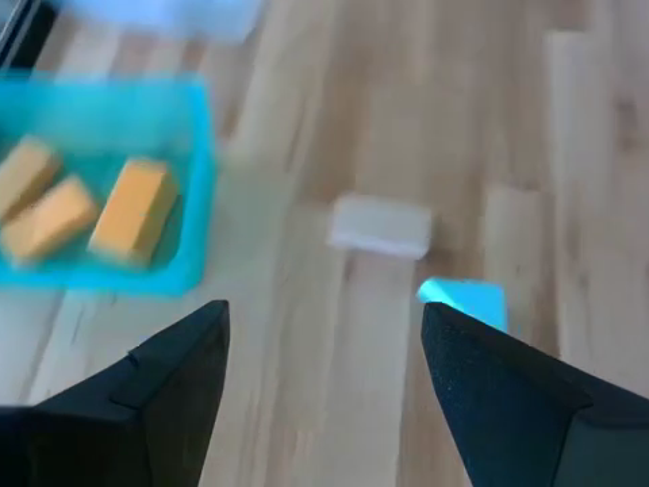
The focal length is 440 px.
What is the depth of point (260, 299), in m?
0.278
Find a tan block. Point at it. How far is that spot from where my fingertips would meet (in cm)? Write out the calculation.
Where the fingertips would meet: at (334, 324), depth: about 11.0 cm
Tan block: at (134, 214), depth: about 27.0 cm
Ahead = object depth - fingertip depth = 27.0 - 11.0 = 16.0 cm
Right of the fingertips: about -10.9 cm
Down from the fingertips: about -4.0 cm
Straight-line distance = sqrt(ahead^2 + right^2 + down^2) = sqrt(16.0^2 + (-10.9)^2 + (-4.0)^2) = 19.8 cm
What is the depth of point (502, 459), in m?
0.076
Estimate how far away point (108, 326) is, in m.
0.278
